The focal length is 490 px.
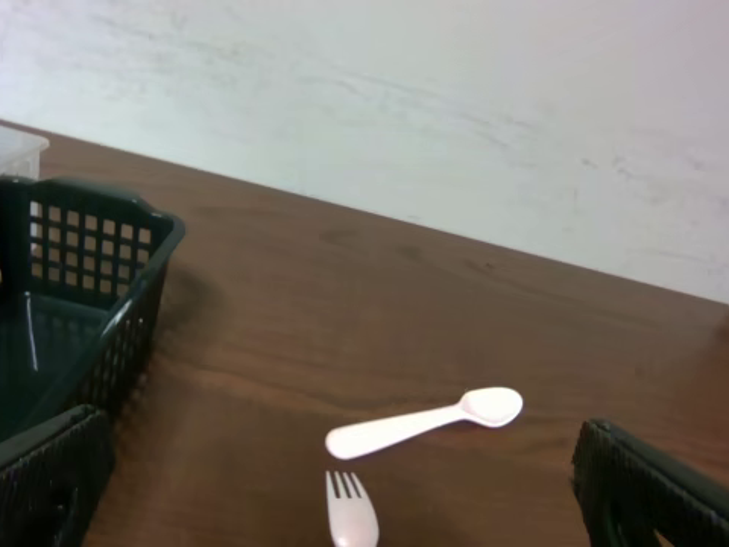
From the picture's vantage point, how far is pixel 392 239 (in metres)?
0.574

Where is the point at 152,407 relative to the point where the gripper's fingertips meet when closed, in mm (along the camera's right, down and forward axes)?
(-122, 46, 193)

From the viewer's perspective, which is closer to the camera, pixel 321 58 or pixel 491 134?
pixel 321 58

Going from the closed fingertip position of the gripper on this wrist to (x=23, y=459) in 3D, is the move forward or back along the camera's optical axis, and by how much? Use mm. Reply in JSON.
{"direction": "back", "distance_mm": 24}

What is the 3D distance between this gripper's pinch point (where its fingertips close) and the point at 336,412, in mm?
240

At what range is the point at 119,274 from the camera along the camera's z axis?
330 millimetres

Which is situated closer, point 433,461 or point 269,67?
point 433,461

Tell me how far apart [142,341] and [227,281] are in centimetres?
11.8

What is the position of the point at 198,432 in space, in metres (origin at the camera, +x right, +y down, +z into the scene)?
(-0.097, 0.093, 0.283)

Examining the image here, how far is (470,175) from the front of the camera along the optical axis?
1.928ft

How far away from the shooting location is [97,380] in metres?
0.234

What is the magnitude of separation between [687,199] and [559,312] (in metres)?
0.231

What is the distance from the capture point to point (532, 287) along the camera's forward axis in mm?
564

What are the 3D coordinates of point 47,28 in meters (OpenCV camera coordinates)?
(-0.340, -0.263, 0.505)

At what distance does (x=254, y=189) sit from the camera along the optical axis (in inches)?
23.20

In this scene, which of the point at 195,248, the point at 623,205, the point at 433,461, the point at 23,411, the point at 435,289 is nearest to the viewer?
the point at 23,411

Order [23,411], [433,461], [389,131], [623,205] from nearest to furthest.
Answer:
1. [23,411]
2. [433,461]
3. [389,131]
4. [623,205]

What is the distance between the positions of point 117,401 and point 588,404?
1.154 feet

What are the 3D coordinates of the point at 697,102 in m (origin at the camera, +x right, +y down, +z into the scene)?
(0.359, -0.185, 0.546)

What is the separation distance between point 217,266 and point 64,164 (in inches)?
9.30

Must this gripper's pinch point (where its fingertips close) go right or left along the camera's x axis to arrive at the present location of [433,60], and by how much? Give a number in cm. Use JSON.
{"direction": "right", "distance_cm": 7.7}

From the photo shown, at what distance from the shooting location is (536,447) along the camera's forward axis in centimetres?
35.1

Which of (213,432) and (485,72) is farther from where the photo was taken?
(485,72)

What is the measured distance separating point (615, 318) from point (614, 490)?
0.529m

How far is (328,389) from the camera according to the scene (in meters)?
0.343

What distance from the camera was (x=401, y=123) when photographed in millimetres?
553

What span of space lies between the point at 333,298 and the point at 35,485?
0.367 metres
